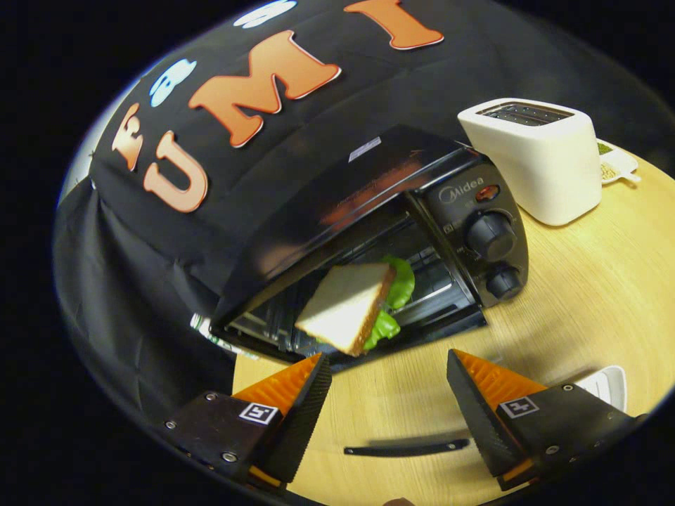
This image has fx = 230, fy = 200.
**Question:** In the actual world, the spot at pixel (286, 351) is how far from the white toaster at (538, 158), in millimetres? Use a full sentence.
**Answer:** Going straight from the spot at pixel (286, 351) to the white toaster at (538, 158) covers 385mm.

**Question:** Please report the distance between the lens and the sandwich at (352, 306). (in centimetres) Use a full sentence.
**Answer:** The sandwich at (352, 306) is at a depth of 19.4cm.

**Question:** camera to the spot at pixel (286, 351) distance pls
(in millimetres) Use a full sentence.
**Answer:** The distance from the camera to the spot at pixel (286, 351) is 258mm.

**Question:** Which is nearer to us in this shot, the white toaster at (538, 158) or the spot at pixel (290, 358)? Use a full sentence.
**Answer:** Between the spot at pixel (290, 358) and the white toaster at (538, 158), the nearer to the camera turns out to be the white toaster at (538, 158).

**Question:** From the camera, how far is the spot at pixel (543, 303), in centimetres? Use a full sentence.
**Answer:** The range from the camera to the spot at pixel (543, 303) is 14.9cm.

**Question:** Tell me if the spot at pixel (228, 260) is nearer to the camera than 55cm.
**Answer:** Nope.

